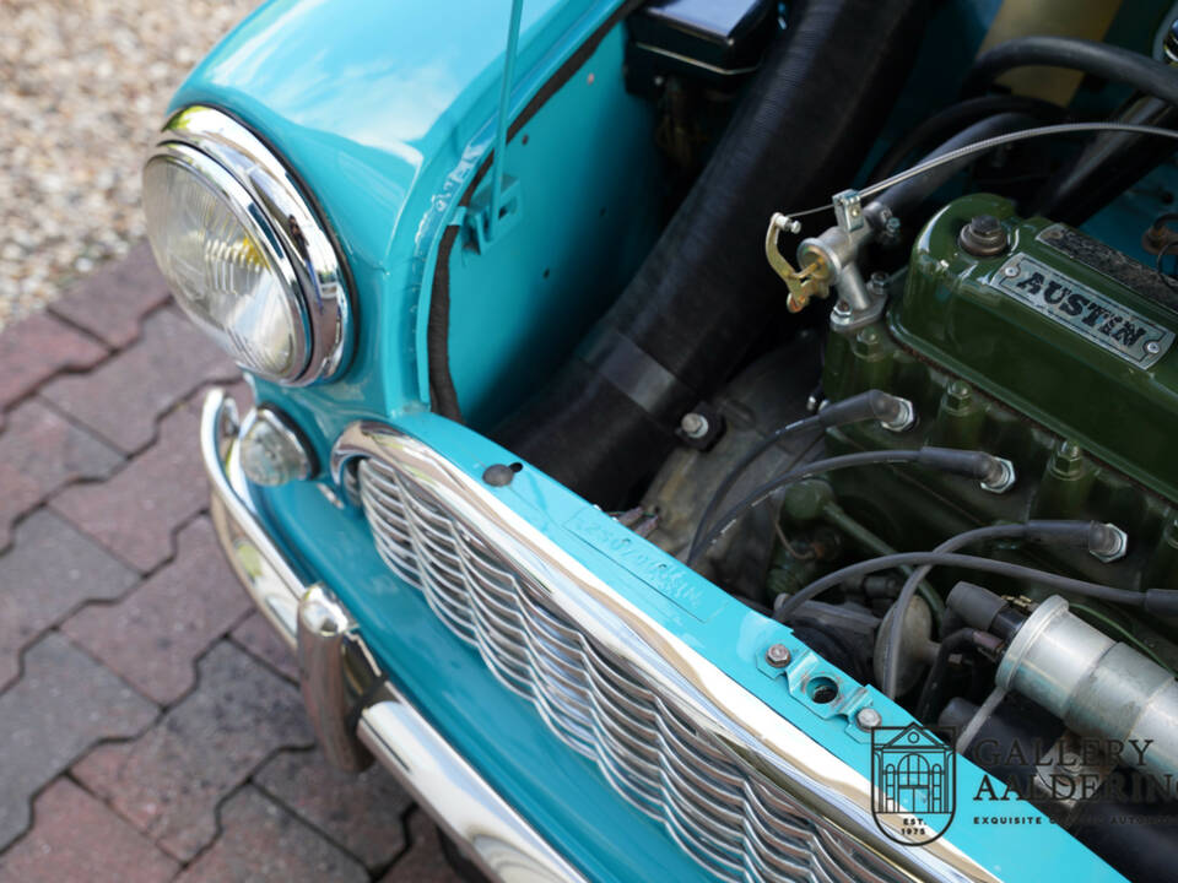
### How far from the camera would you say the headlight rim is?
40 inches

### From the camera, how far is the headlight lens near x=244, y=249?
40 inches

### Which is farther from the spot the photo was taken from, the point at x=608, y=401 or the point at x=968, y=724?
the point at x=608, y=401

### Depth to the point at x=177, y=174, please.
41 inches

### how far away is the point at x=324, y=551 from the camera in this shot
47 inches

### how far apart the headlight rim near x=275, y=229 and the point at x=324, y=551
11 inches

